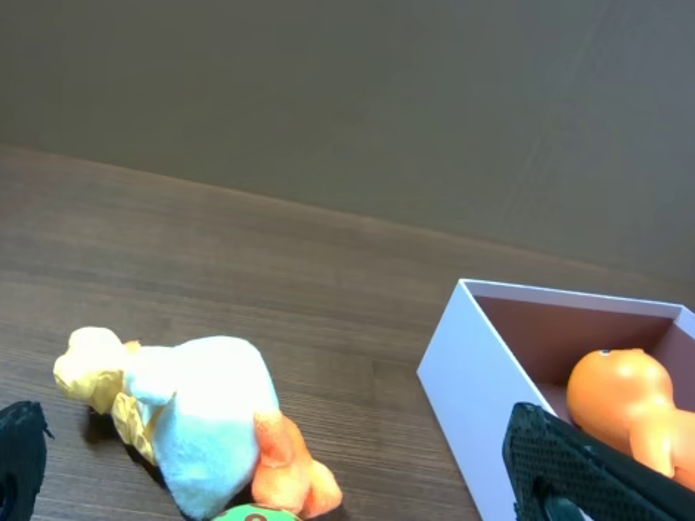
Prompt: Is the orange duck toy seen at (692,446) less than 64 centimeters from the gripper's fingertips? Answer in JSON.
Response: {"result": true}

